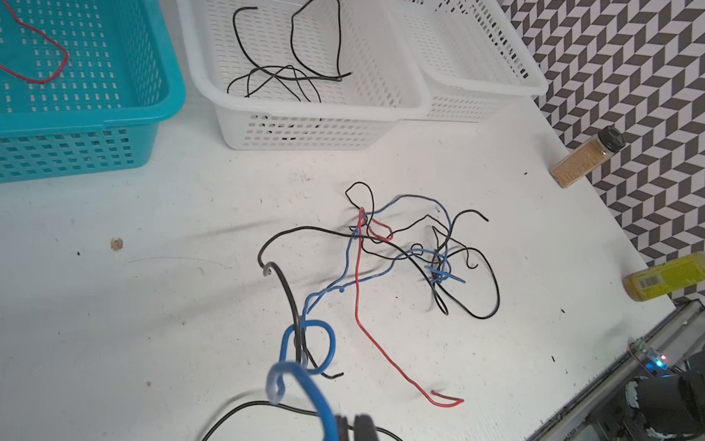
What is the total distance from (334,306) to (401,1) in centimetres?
62.8

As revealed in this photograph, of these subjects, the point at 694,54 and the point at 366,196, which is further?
the point at 694,54

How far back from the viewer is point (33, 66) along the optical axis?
1.158 ft

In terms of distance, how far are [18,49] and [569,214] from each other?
78.3 cm

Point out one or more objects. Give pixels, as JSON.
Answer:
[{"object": "white basket", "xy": [197, 37]}, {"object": "blue cable", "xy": [320, 402]}]

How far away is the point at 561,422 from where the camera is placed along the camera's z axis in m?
0.398

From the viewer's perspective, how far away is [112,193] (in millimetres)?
332

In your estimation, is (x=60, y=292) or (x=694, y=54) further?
(x=694, y=54)

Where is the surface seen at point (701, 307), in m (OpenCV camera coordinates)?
(0.600, 0.138, 0.599)

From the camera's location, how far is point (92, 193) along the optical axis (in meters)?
0.324

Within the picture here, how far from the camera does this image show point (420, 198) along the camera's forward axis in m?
0.492

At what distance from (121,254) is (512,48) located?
64.6 cm

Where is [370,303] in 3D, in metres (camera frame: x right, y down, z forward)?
(0.021, 0.089, 0.385)

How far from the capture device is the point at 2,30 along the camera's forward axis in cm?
35.9

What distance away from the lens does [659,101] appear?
0.626 m

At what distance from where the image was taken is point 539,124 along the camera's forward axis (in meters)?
0.706

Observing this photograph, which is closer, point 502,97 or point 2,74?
point 2,74

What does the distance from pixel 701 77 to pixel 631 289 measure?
13.39 inches
